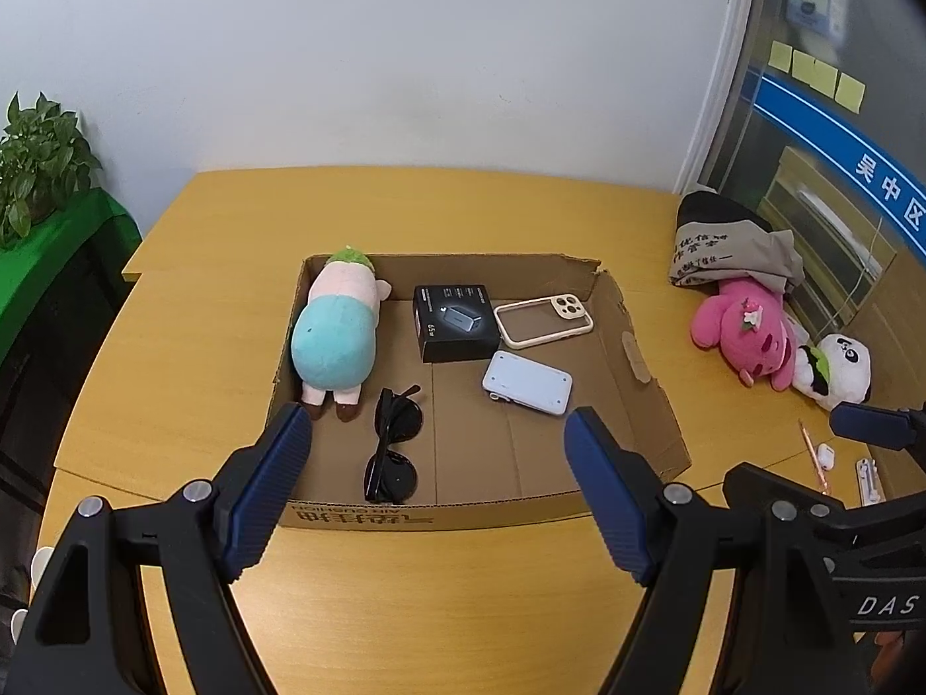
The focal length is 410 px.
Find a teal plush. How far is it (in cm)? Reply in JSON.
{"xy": [333, 340], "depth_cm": 41.7}
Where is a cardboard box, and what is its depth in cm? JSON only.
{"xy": [491, 462], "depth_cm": 42.9}
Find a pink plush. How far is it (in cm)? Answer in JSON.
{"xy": [744, 319], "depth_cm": 49.2}
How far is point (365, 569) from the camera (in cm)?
33.6
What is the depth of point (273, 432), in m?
0.101
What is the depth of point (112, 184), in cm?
86.0
